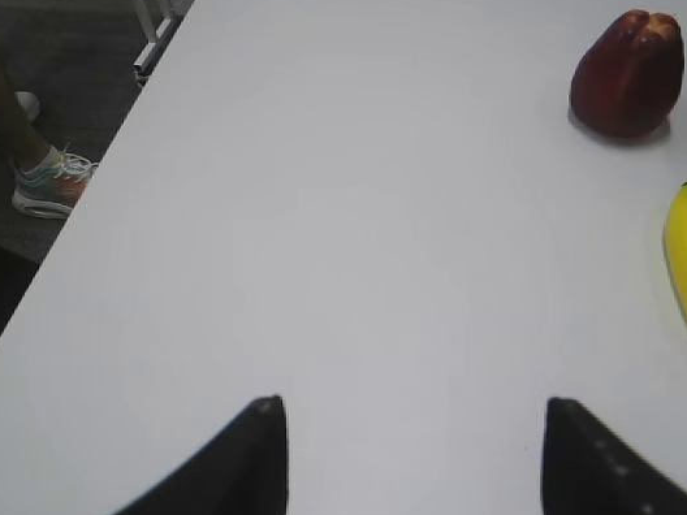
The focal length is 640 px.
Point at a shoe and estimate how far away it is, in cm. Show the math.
Pixel: (48, 191)
Edge pixels: (31, 214), (63, 150)
Size in pixels = √((63 − 31)² + (214 − 150)²) = 72 px
Actual size ≈ 18.0 cm
Distance from the camera = focal length × actual size ÷ size in pixels = 640 × 18.0 ÷ 72 = 160.0 cm
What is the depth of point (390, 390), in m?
0.35
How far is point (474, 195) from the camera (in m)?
0.44
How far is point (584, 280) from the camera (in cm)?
39.0
